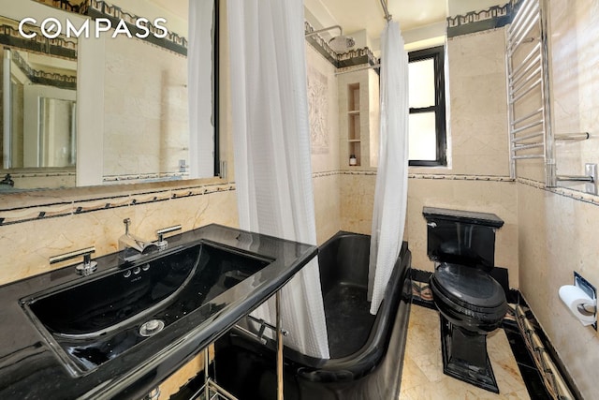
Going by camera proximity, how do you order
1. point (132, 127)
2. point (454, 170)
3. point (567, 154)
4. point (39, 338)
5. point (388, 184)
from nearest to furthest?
1. point (39, 338)
2. point (132, 127)
3. point (567, 154)
4. point (388, 184)
5. point (454, 170)

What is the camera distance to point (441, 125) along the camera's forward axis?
237cm

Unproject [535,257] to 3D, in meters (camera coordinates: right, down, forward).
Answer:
(1.49, 0.36, 1.58)

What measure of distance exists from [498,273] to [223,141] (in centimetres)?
223

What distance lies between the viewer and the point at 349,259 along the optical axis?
2.39m

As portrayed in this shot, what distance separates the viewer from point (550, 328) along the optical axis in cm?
136

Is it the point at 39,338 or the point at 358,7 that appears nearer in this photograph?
the point at 39,338

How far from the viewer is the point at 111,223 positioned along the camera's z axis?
0.85 meters

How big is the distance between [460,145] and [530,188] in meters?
0.58

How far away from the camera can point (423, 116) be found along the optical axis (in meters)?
2.47

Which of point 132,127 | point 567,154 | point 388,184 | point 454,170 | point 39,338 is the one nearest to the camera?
point 39,338

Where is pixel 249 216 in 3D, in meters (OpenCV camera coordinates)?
(-0.22, 0.07, 1.08)

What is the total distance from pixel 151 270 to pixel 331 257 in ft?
5.53

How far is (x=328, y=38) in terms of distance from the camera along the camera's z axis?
89.8 inches

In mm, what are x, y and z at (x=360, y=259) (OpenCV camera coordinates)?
(579, 565, 2359)

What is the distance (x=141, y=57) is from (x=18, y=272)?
806mm

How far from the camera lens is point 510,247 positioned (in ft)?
6.34

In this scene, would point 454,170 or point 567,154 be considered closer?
point 567,154

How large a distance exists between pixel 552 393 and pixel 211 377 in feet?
5.70

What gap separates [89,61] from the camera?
811mm

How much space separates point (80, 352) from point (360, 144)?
2.42 meters

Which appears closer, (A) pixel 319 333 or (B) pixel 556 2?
(A) pixel 319 333

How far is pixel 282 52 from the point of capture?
954mm
